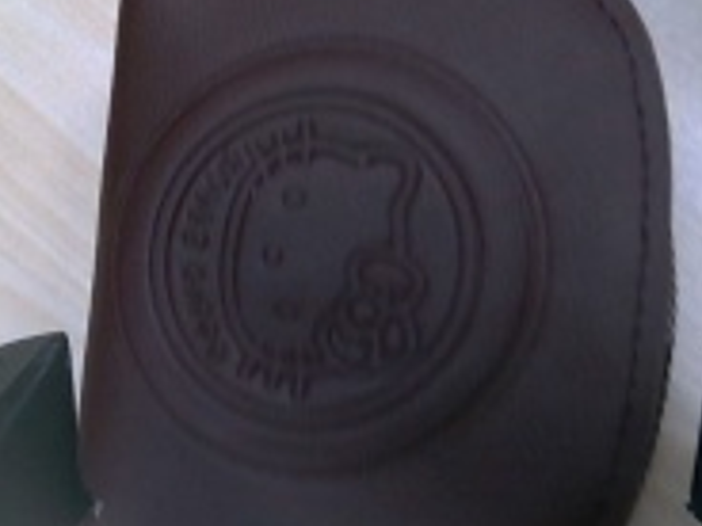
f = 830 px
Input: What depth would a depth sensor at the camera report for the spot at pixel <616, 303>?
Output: 0.107 meters.
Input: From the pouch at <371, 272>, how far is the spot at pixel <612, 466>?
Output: Close to 0.040 meters.
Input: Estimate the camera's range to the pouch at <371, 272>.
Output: Looks like 0.115 meters.
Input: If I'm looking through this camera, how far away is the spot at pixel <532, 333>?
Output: 0.108 meters or so.
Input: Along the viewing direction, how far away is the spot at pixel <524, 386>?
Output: Looks like 0.108 meters.
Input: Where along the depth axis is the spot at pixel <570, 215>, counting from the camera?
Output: It's about 0.109 meters away.
